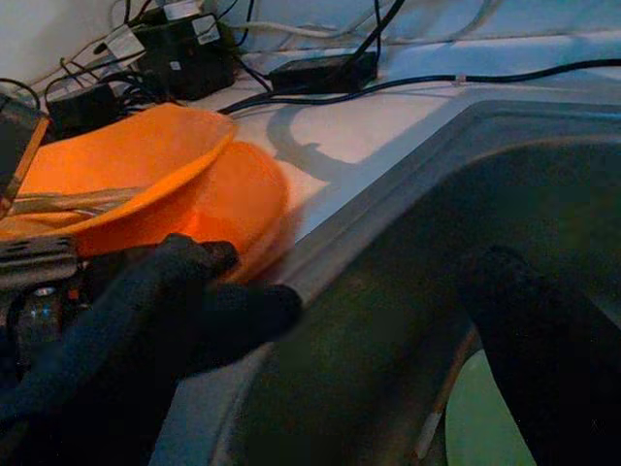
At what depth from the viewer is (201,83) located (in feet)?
1.900

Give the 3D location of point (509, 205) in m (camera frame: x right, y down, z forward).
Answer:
(0.149, -0.017, 0.291)

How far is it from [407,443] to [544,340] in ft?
0.800

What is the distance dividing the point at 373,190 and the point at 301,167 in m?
0.079

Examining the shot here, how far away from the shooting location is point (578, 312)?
0.068 meters

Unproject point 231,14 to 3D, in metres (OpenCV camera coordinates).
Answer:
(-0.122, -0.327, 0.589)

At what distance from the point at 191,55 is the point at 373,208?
450mm

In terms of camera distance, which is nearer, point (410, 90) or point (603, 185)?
point (603, 185)

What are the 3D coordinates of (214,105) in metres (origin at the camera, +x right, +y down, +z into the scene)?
(-0.134, -0.171, 0.539)

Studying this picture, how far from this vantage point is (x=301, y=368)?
7.57 inches

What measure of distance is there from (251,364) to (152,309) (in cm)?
11.2

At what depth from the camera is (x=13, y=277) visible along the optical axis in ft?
0.378

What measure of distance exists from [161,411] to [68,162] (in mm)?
282

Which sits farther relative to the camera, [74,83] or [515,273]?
[74,83]

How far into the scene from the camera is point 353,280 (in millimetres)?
222

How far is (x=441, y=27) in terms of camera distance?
0.399m

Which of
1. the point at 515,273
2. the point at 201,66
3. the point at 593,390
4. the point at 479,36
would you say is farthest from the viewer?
the point at 201,66

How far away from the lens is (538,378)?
0.071 meters

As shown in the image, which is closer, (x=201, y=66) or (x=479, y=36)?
(x=479, y=36)

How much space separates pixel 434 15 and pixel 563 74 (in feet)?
0.454

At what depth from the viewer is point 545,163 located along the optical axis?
28.1cm

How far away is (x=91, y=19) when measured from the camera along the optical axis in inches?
25.64

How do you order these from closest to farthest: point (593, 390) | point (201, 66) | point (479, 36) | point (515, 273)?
point (593, 390), point (515, 273), point (479, 36), point (201, 66)
